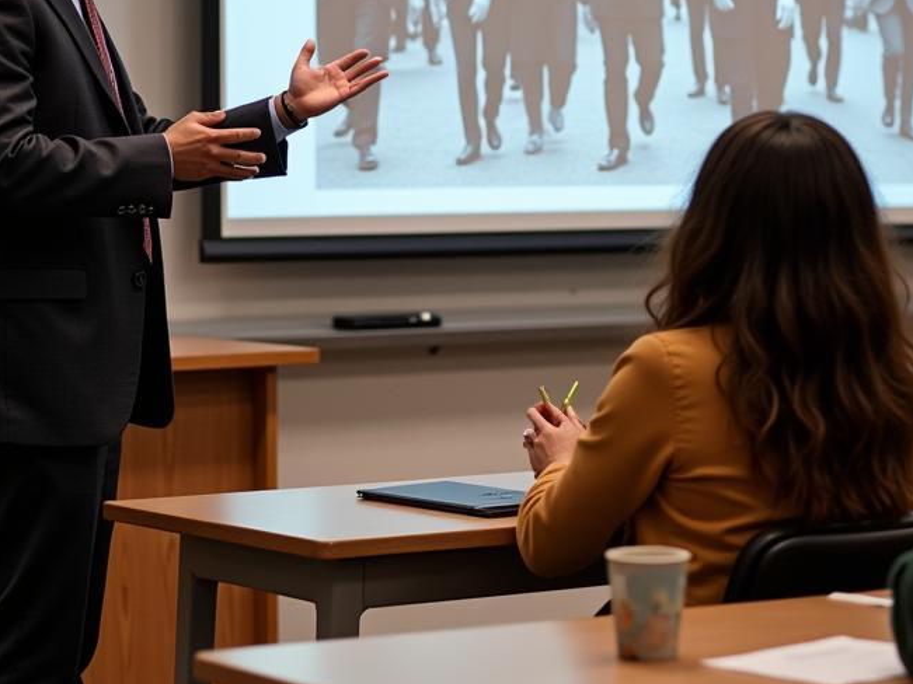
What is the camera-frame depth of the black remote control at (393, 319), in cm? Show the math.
Opposite edges: (330, 323), (442, 319)
True size across the view ≈ 26.7 cm
Size in the image = √((442 - 330)² + (323 - 319)²) = 112 px
Focal length ≈ 2030 px
Distance from the camera = focal length × true size / size in the image = 2030 × 26.7 / 112 = 483.9 cm
